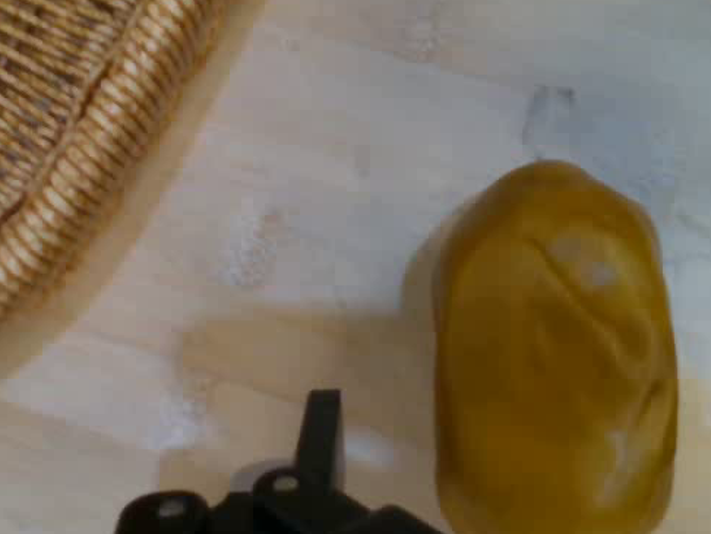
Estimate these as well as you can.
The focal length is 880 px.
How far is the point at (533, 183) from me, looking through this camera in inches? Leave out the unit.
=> 7.6
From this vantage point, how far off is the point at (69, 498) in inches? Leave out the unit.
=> 9.5
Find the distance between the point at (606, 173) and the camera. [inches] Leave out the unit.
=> 9.3
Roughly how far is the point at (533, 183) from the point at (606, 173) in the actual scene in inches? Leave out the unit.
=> 2.0
